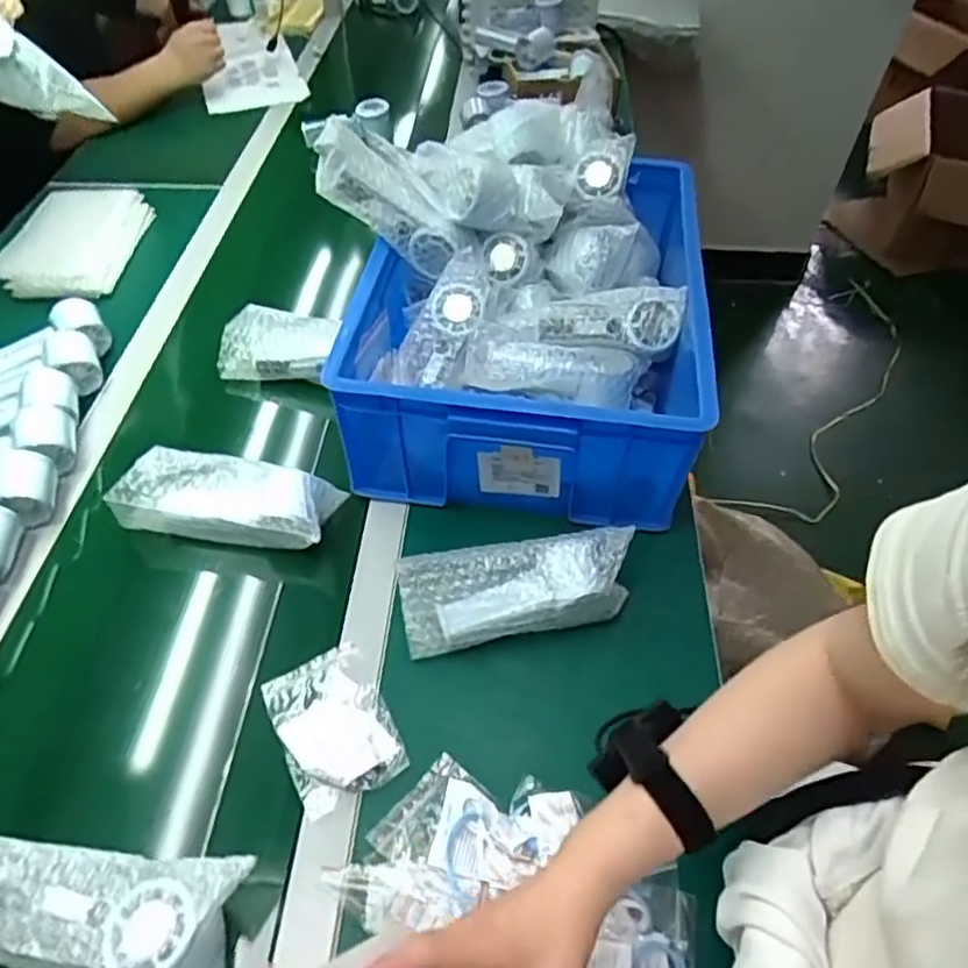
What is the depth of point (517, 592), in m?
0.584
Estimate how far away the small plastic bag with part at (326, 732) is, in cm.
58.0
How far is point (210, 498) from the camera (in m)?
0.645
